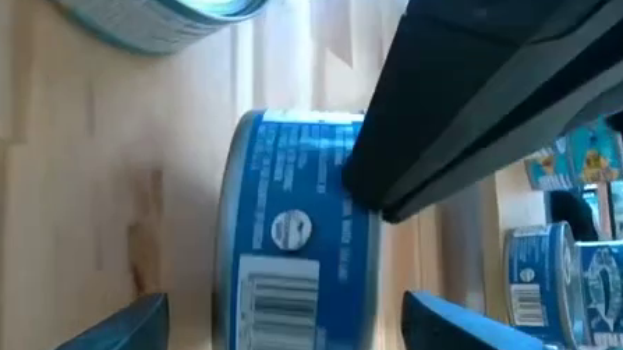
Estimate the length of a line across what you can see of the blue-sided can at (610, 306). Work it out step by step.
Actual span: about 7.9 cm
Edges: (604, 241), (615, 347)
Span in pixels = sqrt((615 - 604)^2 + (347 - 241)^2) = 107 px
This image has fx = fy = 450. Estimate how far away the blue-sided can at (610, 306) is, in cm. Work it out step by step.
Depth = focal length * actual span / span in pixels = 450 * 7.9 / 107 = 33.2 cm
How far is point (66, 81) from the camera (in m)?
0.123
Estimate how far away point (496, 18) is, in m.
0.078
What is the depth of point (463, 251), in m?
0.377
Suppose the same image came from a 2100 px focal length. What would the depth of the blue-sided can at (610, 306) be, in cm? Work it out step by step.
Depth = focal length * actual span / span in pixels = 2100 * 7.9 / 107 = 155.0 cm
